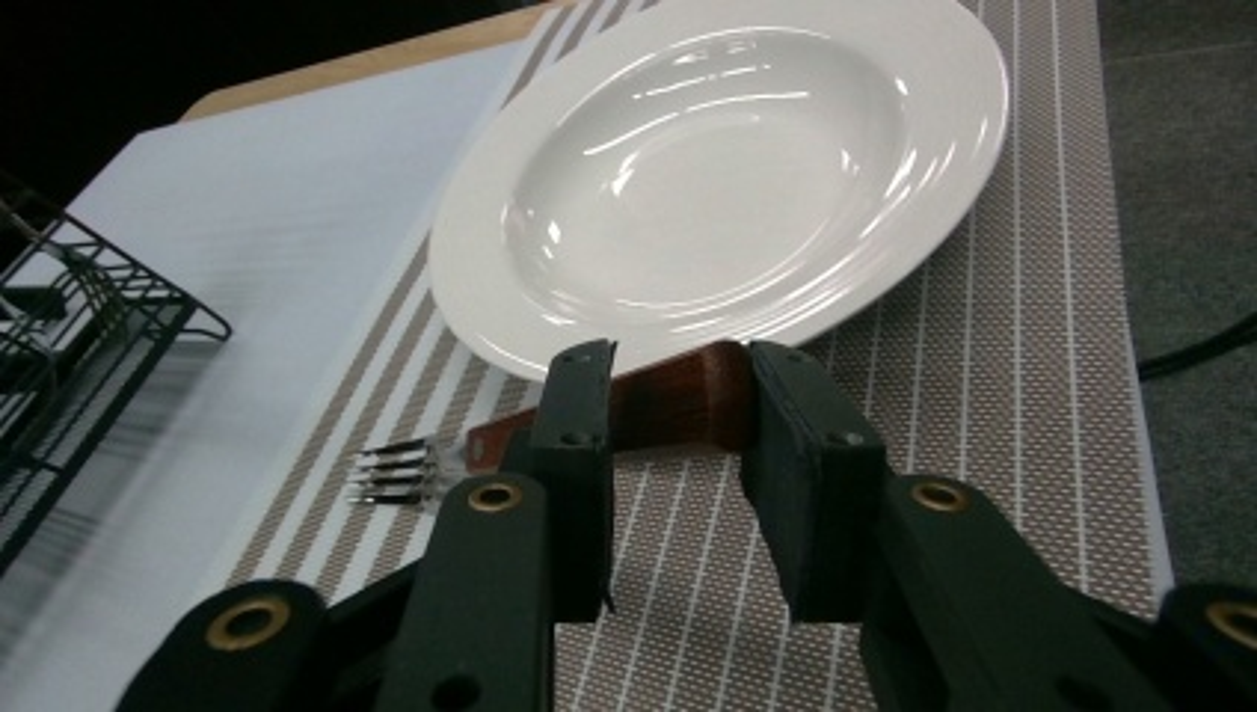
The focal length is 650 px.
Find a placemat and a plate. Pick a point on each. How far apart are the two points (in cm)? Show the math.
Placemat: at (1012, 390), depth ≈ 17.8 cm
Plate: at (712, 179), depth ≈ 26.2 cm
Difference in the image plane ≈ 10.9 cm
Depth difference = 26.2 − 17.8 = 8.4 cm
Straight-line distance = √(difference in the image plane² + depth difference²) = √(10.9² + 8.4²) = 13.8 cm
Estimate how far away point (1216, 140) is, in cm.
93.2
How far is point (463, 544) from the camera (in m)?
0.064
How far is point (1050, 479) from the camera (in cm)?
16.2
